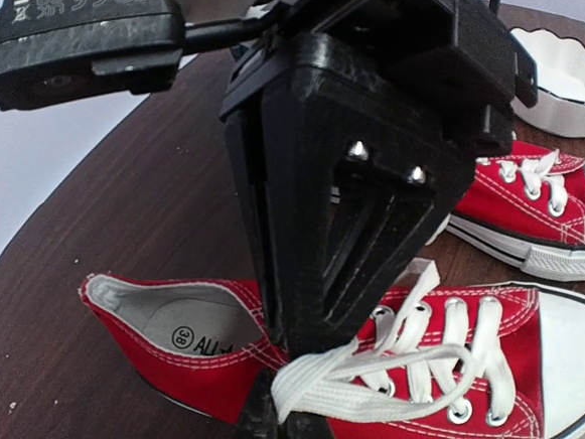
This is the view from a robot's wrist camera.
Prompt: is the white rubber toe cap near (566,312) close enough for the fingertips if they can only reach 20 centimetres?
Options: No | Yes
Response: Yes

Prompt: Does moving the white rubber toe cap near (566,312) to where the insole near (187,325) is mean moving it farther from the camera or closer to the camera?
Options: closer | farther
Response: farther

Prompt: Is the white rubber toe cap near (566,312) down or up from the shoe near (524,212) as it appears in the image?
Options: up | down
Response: down

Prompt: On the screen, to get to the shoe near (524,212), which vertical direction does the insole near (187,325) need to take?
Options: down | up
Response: up

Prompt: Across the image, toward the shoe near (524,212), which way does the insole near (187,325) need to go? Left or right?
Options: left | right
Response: right

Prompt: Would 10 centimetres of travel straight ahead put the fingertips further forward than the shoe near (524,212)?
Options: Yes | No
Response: Yes

